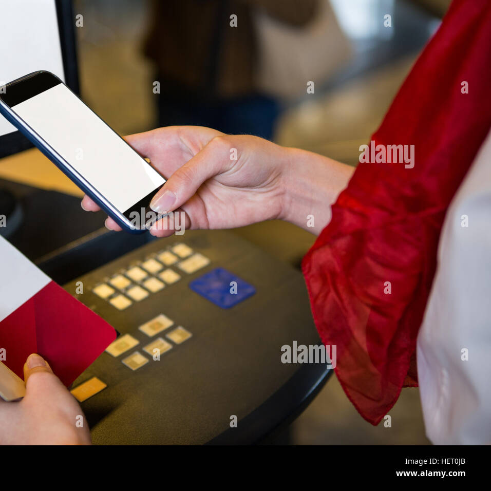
distance from the blue button at <222, 288> to the smartphone at <81, 147>?
A) 16.9 cm
B) 9.7 cm
C) 29.5 cm
D) 5.5 cm
=> A
Could you work out the distance between the surface at <74, 118> and the surface at <365, 299>?
A) 6.1 cm
B) 24.7 cm
C) 9.7 cm
D) 15.5 cm
=> B
Let me know how far beyond the surface at <74, 118> the surface at <80, 222> sits along the viewing direction.
A) 6.5 cm
B) 12.2 cm
=> B
